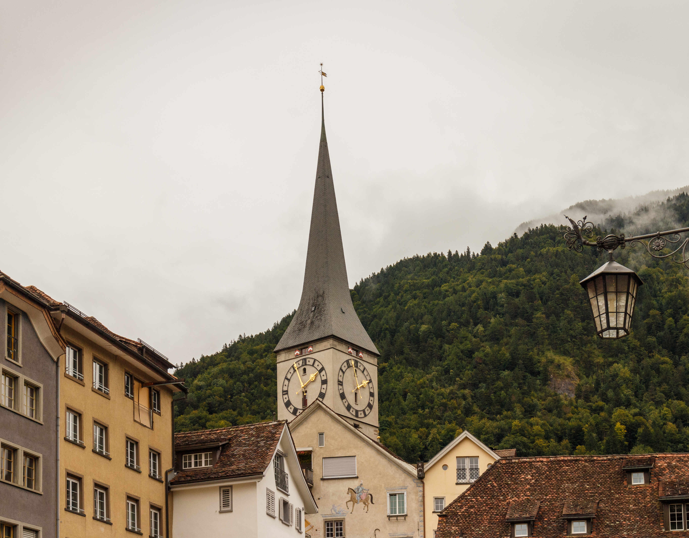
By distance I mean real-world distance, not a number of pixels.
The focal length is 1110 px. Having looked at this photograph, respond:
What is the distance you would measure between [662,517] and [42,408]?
24.0 m

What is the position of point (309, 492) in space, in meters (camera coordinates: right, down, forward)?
(-1.55, 9.99, 49.84)

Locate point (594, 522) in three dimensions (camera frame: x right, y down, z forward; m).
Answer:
(9.96, 10.08, 44.34)

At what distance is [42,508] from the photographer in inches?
1373

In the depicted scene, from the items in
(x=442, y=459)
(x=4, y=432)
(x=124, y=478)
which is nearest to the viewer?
(x=4, y=432)

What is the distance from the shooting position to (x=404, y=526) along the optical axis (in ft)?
196

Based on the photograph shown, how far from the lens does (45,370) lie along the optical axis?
3672cm

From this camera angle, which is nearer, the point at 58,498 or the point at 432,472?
the point at 58,498

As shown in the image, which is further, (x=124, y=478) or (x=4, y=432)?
(x=124, y=478)

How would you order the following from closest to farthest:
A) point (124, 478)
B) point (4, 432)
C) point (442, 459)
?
1. point (4, 432)
2. point (124, 478)
3. point (442, 459)

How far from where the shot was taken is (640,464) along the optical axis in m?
46.4

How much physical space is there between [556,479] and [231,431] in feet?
46.1

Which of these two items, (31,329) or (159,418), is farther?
(159,418)

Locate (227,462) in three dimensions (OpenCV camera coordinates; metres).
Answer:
(-4.66, 7.73, 44.41)

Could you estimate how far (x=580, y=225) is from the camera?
13.7m

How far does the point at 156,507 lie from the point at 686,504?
2074 cm

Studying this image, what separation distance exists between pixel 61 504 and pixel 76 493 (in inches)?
55.7

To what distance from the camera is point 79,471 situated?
37.6 m

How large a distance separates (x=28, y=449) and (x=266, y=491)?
1213 centimetres

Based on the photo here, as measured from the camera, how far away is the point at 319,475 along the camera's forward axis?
63.5 meters

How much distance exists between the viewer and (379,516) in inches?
2388

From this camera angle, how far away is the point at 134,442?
42.5m

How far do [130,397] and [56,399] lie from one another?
599cm
